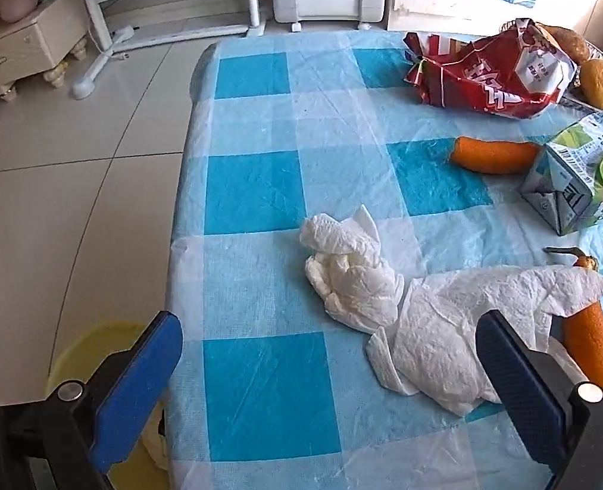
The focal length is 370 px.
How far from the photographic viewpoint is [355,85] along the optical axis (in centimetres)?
24.9

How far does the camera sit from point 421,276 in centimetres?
17.5

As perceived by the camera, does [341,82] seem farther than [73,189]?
No

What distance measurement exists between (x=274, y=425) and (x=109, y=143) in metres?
0.936

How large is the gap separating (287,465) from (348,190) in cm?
14.4

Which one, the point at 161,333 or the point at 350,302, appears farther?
the point at 350,302

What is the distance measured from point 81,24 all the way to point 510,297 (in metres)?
1.513

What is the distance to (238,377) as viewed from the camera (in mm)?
153

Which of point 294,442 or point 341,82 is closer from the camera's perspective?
point 294,442

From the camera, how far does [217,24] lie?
1.127 meters

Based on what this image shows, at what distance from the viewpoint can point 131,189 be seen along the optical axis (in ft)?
2.538

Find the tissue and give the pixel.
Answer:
[447,331]

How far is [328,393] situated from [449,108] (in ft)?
0.672

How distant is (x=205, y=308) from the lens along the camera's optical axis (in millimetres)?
169

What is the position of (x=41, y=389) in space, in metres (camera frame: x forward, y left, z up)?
(0.545, 0.510, -0.294)

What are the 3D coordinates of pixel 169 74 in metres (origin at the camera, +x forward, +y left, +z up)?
(1.002, 0.419, 0.519)

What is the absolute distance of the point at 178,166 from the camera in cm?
80.0

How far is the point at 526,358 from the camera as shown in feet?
0.255
